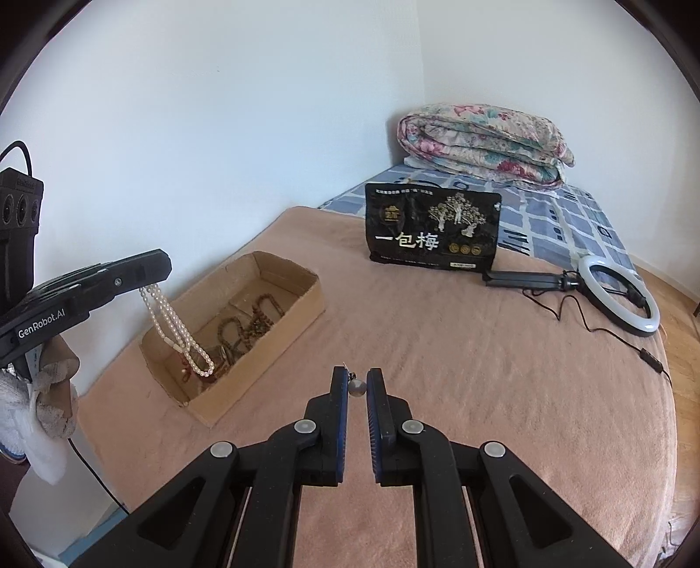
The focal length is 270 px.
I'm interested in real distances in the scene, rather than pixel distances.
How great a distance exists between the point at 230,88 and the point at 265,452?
2.152 ft

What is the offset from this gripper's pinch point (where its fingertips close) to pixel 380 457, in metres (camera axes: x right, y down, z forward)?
(0.007, 0.010, -0.058)

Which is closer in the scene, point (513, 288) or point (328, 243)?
point (513, 288)

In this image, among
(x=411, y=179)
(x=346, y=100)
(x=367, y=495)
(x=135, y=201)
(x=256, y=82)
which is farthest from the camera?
(x=411, y=179)

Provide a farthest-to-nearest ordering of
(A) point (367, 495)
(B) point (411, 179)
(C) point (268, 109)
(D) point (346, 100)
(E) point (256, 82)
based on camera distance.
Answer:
(B) point (411, 179), (D) point (346, 100), (C) point (268, 109), (E) point (256, 82), (A) point (367, 495)

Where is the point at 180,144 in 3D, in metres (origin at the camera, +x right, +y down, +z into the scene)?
(-0.335, -0.311, 0.377)

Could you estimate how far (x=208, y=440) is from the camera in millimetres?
266

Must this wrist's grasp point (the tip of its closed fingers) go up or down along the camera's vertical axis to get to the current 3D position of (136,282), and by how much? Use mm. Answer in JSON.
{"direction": "up", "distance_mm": 50}

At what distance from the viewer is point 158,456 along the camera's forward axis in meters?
0.242

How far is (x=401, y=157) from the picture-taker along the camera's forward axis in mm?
1151

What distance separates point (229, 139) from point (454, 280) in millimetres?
552

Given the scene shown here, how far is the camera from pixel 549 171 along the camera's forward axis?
0.748 meters

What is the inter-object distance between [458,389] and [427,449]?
25.8cm

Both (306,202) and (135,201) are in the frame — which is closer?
(135,201)

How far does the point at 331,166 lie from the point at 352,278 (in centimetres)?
50.9

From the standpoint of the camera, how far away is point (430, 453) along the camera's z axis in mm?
66

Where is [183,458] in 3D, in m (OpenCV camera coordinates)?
(-0.209, 0.192, 0.245)

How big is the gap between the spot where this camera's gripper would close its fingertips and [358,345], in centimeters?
23.2

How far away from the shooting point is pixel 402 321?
0.388 meters

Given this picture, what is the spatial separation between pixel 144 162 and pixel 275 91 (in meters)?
0.371

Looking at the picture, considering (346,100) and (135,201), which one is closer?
(135,201)

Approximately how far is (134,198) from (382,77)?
101.7cm

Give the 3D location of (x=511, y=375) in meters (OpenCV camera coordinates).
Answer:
(0.206, 0.093, 0.296)

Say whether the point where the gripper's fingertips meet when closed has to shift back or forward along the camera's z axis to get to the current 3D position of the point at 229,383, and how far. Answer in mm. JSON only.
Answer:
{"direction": "forward", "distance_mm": 152}

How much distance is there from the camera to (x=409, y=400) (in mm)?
294

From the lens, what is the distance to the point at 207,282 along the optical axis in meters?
0.400

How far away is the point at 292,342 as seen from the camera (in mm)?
372
